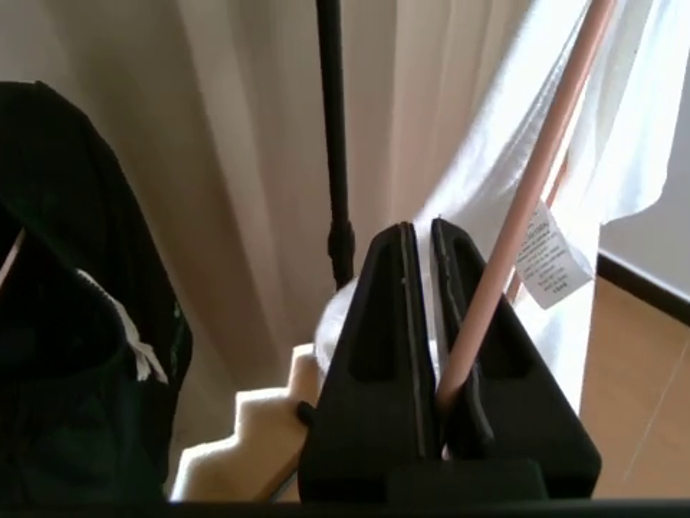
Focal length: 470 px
(1) Does the camera see pixel (29, 353) from a shorter distance than pixel (212, 461)? Return JSON.
Solution: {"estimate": true}
(2) what is distance of pixel (91, 138) to the camera
[millimeters] Return JSON.
Solution: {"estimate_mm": 414}
(3) Estimate depth: pixel (680, 213). [millimeters] Return JSON.
Solution: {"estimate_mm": 1158}
(4) I need to know: is pixel (59, 200) nearer the camera than pixel (687, 485) is? Return JSON.
Solution: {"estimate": true}
(5) For this image, is pixel (377, 72) less than 1900 millimeters away from the camera? Return JSON.
Solution: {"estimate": true}
(6) Calculate the distance from pixel (212, 461) to pixel (680, 213). [millimeters] Return JSON.
Solution: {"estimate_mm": 1393}
(7) I need the actual distance from pixel (29, 353) to pixel (377, 72), not the on-screen one. [millimeters] Return JSON.
Solution: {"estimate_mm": 652}
